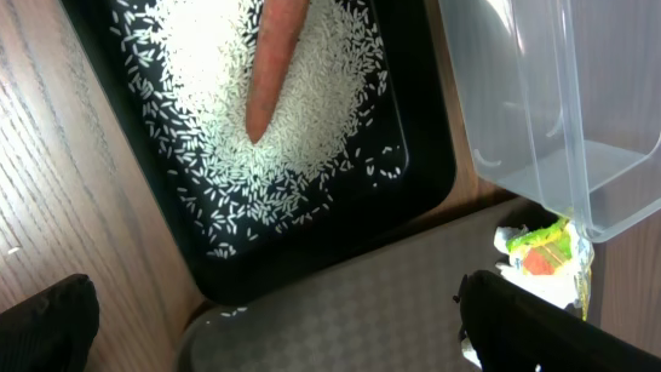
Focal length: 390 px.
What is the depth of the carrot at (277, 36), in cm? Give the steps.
Actual size ≈ 2.3 cm
Opposite edges: (259, 33), (297, 41)
Size in pixels = √((297 - 259)² + (41 - 33)²) = 39 px
Depth = focal length · actual size / size in pixels = 390 · 2.3 / 39 = 23.0 cm
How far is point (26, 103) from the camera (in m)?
0.219
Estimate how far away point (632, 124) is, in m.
0.301
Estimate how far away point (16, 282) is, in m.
0.241
